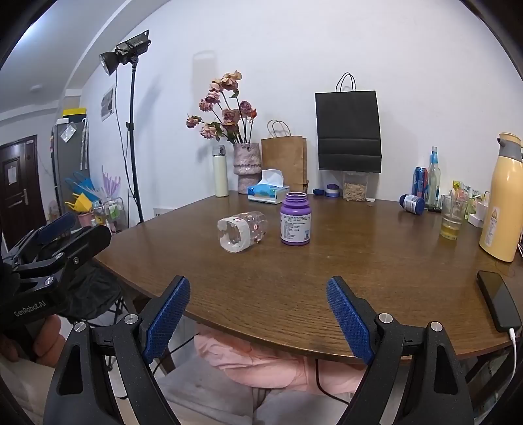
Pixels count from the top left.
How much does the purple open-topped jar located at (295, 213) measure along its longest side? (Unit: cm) Around 10.3 centimeters.
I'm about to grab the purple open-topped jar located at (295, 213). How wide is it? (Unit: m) Around 0.059 meters.
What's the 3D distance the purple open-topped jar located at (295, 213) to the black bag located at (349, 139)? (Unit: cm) Around 48.4 centimeters.
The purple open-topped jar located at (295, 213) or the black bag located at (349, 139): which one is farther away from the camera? The black bag.
